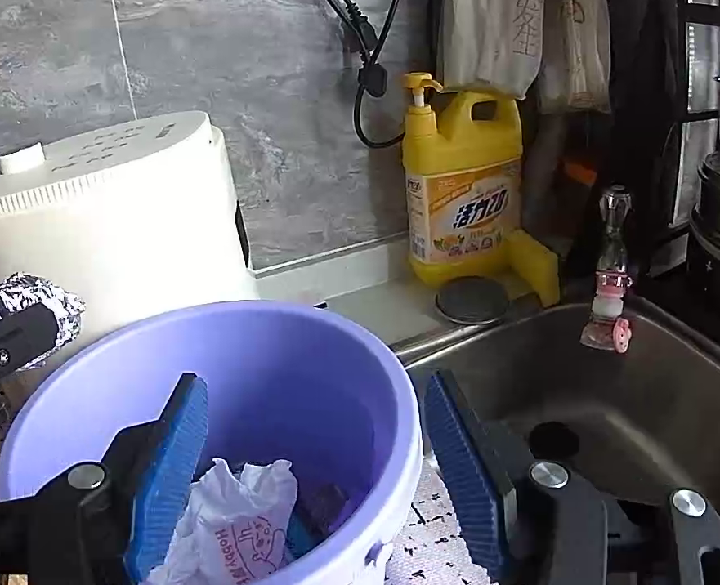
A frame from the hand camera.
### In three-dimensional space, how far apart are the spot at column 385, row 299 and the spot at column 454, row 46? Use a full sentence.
The vector from the spot at column 385, row 299 to the spot at column 454, row 46 has a length of 295 millimetres.

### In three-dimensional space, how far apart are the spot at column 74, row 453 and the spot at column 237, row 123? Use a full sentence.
The vector from the spot at column 74, row 453 to the spot at column 237, row 123 has a length of 368 millimetres.

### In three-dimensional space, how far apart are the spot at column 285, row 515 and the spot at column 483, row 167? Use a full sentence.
The vector from the spot at column 285, row 515 to the spot at column 483, row 167 has a length of 418 millimetres.

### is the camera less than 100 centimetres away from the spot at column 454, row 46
Yes.

